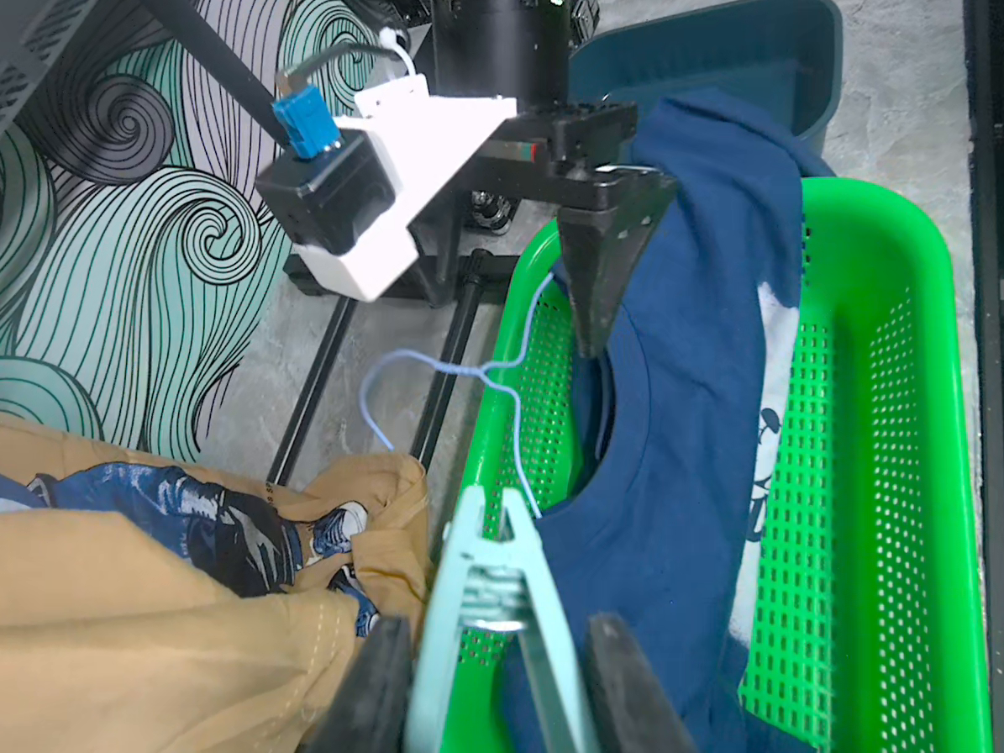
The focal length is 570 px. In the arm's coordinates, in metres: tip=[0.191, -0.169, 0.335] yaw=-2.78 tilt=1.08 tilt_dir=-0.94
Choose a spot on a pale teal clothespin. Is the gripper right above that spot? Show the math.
Pale teal clothespin: at (480, 604)
Where the gripper would land: (518, 638)
Gap right in the picture ≈ -0.009 m
Gap up in the picture ≈ 0.005 m
Picture right, in the arm's axes = (cos(yaw), sin(yaw)) = (cos(-2.78), sin(-2.78)) = (-0.935, -0.354)
Picture up, in the arm's axes = (-sin(yaw), cos(yaw)) = (0.354, -0.935)
Move = gap right · picture right + gap up · picture up = -0.009 · (-0.935, -0.354) + 0.005 · (0.354, -0.935) = (0.010, -0.001) m
Goal = tip + move = (0.191, -0.169) + (0.010, -0.001) = (0.201, -0.170) m
Distance to move = √(0.010² + (-0.001)²) = 0.010 m
Lined up (within 0.02 m)? 0.010 < 0.02, so yes
